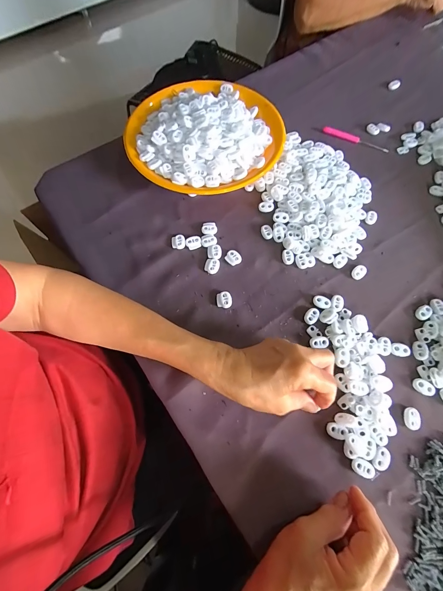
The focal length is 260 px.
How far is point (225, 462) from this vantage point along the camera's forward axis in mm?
274

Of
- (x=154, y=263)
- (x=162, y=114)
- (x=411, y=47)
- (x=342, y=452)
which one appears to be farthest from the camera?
(x=411, y=47)

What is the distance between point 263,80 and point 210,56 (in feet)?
1.568

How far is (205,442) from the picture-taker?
0.280 meters

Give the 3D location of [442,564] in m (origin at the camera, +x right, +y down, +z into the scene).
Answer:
(0.203, 0.247, 0.241)

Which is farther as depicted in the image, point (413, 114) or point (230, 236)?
point (413, 114)

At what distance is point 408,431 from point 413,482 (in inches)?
1.84

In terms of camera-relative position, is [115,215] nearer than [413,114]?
Yes

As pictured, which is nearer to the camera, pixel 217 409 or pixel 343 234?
pixel 217 409

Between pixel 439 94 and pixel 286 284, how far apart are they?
20.19 inches

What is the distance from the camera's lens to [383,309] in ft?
1.104

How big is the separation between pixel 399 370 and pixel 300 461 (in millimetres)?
159

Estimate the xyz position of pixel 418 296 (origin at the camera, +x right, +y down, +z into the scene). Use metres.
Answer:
(0.258, 0.002, 0.343)

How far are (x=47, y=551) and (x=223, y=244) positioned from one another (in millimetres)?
351

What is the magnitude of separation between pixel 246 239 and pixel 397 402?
271 millimetres

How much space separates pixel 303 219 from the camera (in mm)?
378

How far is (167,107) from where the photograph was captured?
40.9cm

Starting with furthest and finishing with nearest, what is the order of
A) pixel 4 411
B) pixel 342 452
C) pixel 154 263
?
pixel 154 263 > pixel 342 452 > pixel 4 411

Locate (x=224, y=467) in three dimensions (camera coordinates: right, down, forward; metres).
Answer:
(0.003, 0.179, 0.272)

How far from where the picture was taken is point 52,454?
0.240m

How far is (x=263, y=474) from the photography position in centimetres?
27.2

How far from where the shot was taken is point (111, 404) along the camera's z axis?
1.018 ft

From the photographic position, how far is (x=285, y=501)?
0.264 m
